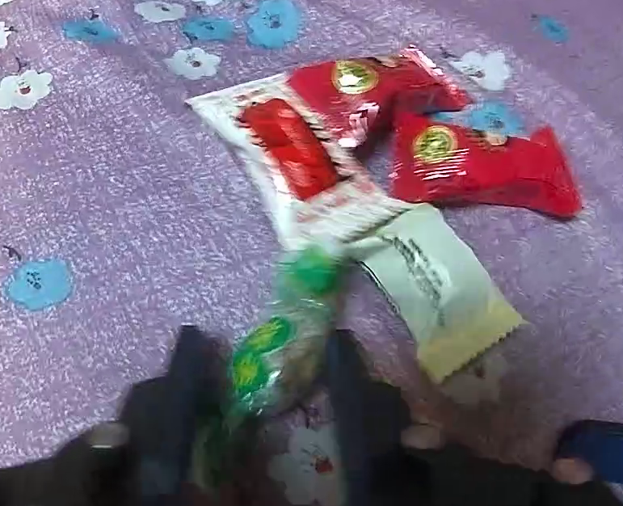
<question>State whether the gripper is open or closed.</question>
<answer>The gripper is partly open, with its jaws on either side of a wrapped item.</answer>
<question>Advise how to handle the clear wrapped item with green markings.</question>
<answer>Grip gently around the middle</answer>
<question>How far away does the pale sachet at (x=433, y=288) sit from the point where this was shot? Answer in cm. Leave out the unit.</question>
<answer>12.6</answer>
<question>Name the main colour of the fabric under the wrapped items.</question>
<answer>Light purple</answer>
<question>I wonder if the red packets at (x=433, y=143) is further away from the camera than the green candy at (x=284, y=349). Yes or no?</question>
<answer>yes</answer>
